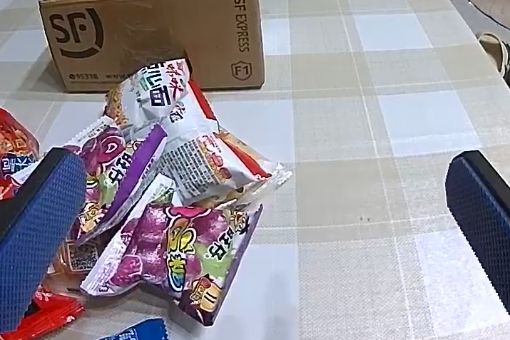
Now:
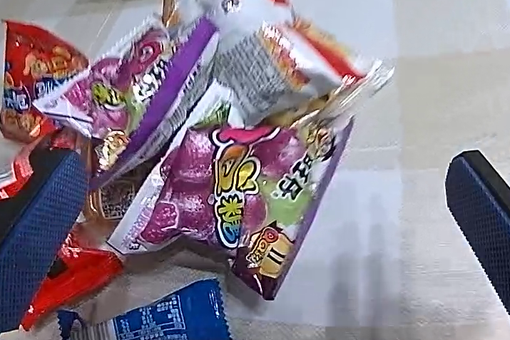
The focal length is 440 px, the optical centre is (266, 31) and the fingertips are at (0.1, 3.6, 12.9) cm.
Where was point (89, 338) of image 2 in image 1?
out of view
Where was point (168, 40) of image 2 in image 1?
[126, 139]
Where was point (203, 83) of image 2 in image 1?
[153, 173]
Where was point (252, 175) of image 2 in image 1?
[190, 241]
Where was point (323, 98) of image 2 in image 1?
[239, 190]
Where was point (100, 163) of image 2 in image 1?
[82, 226]
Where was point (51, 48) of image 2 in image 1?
[13, 130]
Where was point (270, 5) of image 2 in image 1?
[203, 118]
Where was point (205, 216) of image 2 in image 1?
[161, 266]
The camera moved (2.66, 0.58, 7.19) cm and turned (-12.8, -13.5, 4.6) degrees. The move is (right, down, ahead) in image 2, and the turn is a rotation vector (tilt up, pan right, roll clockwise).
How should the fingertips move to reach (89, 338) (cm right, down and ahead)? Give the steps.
In image 1: out of view, so can't triangulate
Depth: about 14.0 cm
Right of the camera: about -7.5 cm
Down from the camera: about 12.9 cm
From the fingertips = (right, down, depth) - fingertips = (-7.5, 12.9, 14.0) - (0.1, 3.6, 12.9) = (-7.6, 9.3, 1.1) cm
Would closing now pinch that exact spot? no
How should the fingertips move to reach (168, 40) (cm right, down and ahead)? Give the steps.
In image 1: (126, 139)
Lens distortion: too large to triangulate
Depth: about 20.9 cm
Right of the camera = (x - centre x) * depth / focal length = (168 - 266) * 20.9 / 440 = -4.7 cm
Down from the camera = (y - centre y) * depth / focal length = (40 - 31) * 20.9 / 440 = 0.4 cm
From the fingertips = (right, down, depth) - fingertips = (-4.7, 0.4, 20.9) - (0.1, 3.6, 12.9) = (-4.8, -3.2, 8.0) cm
Would closing now pinch that exact spot? no
